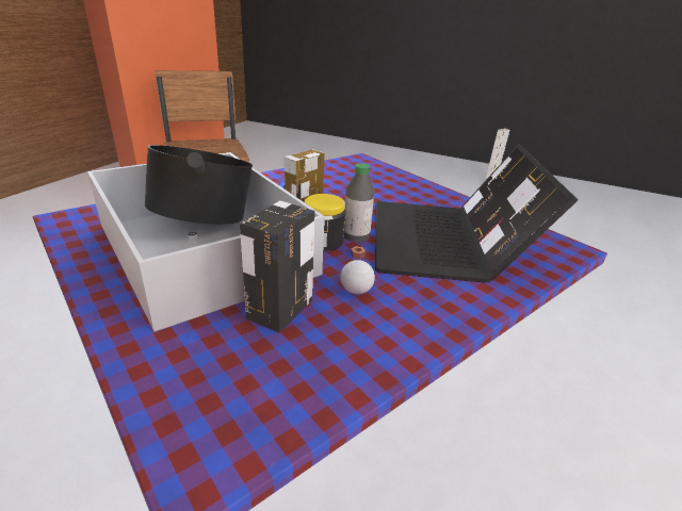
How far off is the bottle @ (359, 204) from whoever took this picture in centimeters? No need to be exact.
around 85 centimeters
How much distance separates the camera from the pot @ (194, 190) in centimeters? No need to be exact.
around 76 centimeters
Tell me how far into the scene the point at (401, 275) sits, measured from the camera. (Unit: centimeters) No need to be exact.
around 79 centimeters
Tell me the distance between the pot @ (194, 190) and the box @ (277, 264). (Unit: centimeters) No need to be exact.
around 29 centimeters
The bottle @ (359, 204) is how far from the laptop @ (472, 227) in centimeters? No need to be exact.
around 28 centimeters
